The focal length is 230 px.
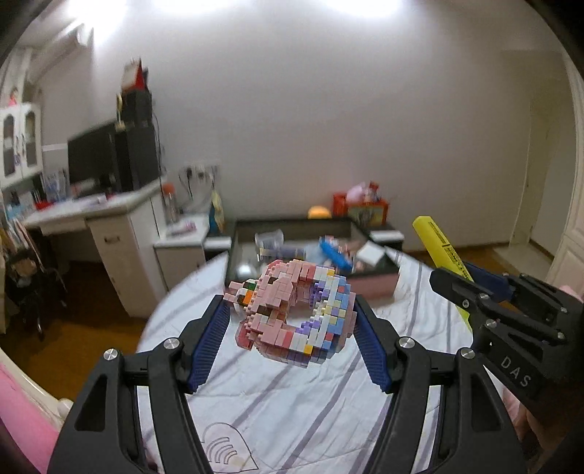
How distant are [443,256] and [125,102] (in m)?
1.39

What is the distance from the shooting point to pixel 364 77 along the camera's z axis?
1110mm

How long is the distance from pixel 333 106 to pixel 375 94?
0.33 metres

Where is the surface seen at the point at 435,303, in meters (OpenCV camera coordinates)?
(0.259, 0.110, 0.317)

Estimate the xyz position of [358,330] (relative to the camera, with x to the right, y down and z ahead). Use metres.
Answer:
(0.035, 0.044, 0.099)

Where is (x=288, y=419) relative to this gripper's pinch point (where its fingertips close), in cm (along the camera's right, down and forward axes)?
(0.2, 14.9, 4.5)

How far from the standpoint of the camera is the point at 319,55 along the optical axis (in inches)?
40.48

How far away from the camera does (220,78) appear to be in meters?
1.04

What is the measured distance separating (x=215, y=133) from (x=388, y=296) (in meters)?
1.28

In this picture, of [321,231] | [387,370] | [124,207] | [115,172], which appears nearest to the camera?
[387,370]

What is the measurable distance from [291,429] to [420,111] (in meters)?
1.83

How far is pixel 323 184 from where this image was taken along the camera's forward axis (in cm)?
142.5

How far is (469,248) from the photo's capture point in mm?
1855

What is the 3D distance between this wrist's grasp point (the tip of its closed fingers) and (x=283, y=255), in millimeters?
251

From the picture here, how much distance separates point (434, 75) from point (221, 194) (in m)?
1.86

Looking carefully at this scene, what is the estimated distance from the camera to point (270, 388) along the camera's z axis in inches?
8.35

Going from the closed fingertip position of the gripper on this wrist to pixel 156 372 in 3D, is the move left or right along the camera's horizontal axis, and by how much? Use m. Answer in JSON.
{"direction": "left", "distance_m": 0.043}

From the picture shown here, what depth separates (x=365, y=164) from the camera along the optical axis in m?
1.39

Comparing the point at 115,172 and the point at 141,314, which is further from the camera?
the point at 141,314

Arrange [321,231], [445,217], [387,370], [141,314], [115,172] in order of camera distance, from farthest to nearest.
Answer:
1. [445,217]
2. [141,314]
3. [115,172]
4. [321,231]
5. [387,370]

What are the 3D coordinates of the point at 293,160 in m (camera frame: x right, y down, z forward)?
(0.044, -0.495, 1.333)

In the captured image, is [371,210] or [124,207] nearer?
[124,207]

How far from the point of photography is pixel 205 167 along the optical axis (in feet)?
4.22

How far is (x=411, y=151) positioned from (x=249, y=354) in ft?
5.46

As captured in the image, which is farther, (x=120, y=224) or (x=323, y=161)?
(x=323, y=161)

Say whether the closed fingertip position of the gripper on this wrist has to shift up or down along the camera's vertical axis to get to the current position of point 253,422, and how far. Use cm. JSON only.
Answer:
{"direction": "down", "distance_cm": 15.1}

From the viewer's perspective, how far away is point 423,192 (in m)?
1.52
